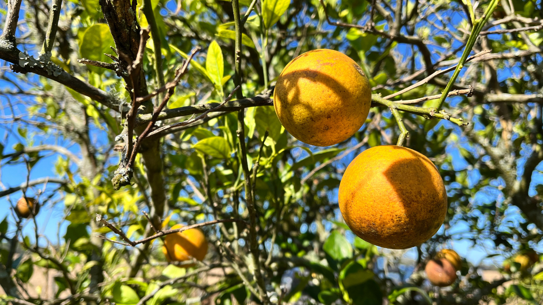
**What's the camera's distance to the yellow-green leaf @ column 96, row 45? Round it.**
36 cm

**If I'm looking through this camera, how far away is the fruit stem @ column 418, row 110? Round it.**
25 cm

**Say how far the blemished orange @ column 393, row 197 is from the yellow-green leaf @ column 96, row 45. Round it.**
30 cm

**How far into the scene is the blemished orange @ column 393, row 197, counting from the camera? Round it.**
25 cm

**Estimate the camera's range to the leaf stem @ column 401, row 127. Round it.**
26 cm

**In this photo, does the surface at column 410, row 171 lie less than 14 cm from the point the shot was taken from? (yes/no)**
no

